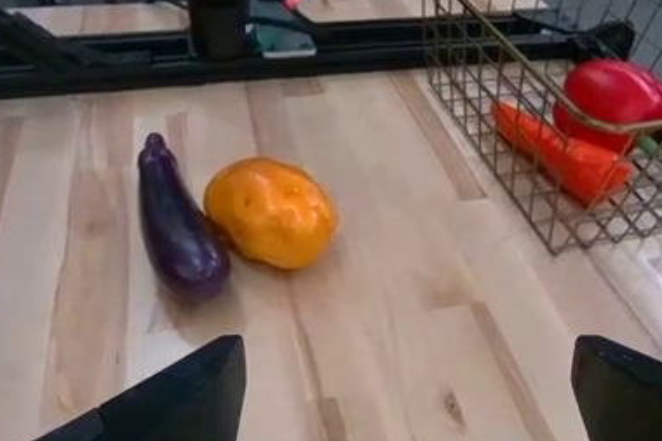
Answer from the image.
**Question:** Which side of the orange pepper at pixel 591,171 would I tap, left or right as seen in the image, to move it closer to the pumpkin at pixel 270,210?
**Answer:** Right.

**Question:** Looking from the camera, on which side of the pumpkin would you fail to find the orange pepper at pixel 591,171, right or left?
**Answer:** Left.

